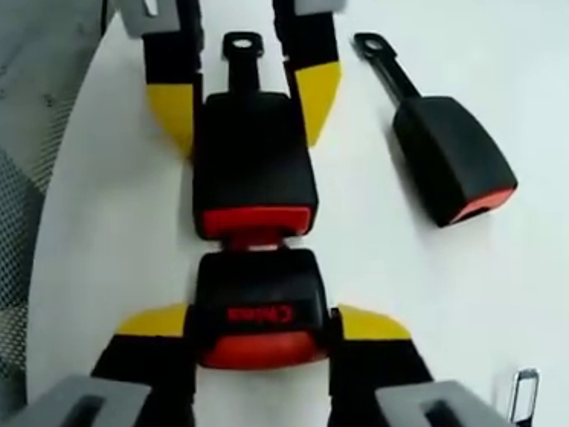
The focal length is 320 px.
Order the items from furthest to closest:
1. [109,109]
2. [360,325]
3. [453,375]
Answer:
[109,109] > [453,375] > [360,325]

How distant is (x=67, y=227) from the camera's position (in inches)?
5.36

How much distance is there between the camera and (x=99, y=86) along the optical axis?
0.572 ft

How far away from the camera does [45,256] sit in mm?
128

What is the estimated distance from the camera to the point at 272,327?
0.109 meters

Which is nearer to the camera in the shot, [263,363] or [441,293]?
[263,363]

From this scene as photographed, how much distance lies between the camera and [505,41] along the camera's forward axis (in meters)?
0.267

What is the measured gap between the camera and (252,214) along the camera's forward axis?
4.98 inches

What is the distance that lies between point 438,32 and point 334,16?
10.5cm

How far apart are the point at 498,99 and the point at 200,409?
0.291 m

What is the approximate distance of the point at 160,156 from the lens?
159 mm

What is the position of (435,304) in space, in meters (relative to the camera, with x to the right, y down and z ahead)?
(0.075, 0.046, 0.144)

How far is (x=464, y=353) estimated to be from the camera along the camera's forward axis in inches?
5.31

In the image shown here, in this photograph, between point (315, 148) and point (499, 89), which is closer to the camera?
point (315, 148)

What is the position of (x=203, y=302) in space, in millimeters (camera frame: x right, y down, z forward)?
(-29, 33, 113)

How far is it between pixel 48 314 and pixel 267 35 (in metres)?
0.225

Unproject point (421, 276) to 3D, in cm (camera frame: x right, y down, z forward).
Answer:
(6.8, 3.3, 14.9)

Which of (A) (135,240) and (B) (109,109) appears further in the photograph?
(B) (109,109)

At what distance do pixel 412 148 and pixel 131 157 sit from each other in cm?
15.1

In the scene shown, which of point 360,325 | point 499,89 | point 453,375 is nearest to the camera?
point 360,325

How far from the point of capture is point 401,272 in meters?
0.149

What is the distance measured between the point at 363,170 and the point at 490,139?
78 millimetres

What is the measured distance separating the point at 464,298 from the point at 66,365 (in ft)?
0.635
